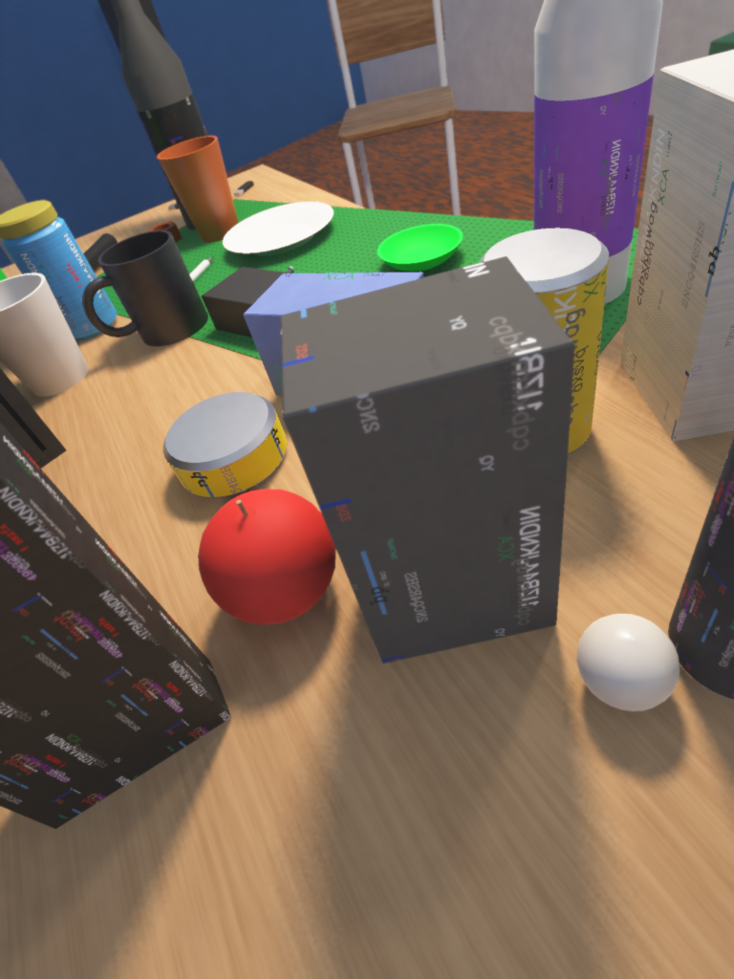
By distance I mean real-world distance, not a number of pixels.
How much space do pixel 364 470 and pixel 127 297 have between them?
461mm

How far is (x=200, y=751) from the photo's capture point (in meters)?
0.270

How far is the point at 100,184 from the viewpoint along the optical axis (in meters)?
3.322

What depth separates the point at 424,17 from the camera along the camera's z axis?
2.083 m

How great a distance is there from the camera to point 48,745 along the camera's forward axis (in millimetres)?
225

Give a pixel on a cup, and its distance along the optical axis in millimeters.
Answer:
(37, 337), 511 millimeters

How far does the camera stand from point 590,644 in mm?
233

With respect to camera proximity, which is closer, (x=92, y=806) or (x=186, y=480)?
(x=92, y=806)

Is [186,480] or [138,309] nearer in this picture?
[186,480]

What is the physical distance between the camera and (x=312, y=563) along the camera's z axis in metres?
0.277

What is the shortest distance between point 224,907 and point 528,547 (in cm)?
19.1

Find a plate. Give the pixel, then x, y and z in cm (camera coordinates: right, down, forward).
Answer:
(278, 228), at (-11.7, -34.4, 73.1)

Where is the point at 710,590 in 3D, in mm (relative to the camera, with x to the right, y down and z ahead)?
(127, 37, 205)

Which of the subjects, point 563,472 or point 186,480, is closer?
point 563,472

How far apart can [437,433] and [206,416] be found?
0.271m

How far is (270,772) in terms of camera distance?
0.257 meters

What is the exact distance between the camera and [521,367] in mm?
165

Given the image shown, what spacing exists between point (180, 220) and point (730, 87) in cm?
80.7

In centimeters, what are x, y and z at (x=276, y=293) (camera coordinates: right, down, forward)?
(-6.9, -15.0, 42.5)
